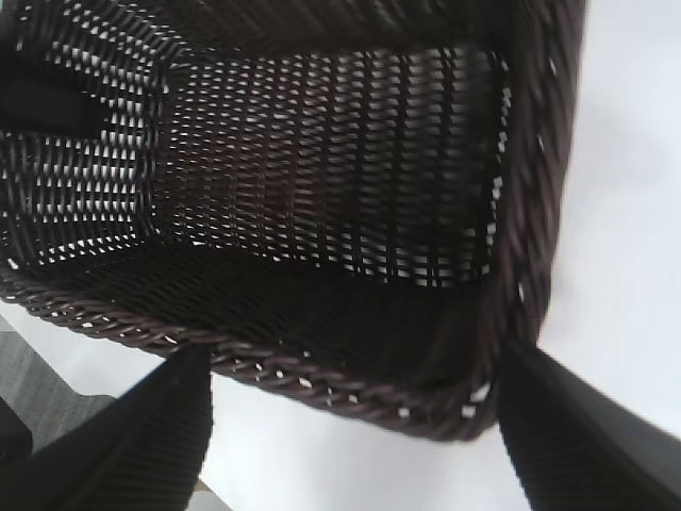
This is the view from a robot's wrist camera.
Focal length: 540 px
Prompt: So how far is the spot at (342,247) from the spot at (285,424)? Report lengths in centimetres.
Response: 14.2 centimetres

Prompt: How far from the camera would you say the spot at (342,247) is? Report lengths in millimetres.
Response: 309 millimetres

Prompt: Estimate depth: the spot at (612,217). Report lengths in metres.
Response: 0.310 metres

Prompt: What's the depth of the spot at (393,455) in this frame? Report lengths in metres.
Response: 0.335 metres

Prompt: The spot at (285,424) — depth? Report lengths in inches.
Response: 14.7 inches

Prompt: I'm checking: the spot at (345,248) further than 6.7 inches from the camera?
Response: yes

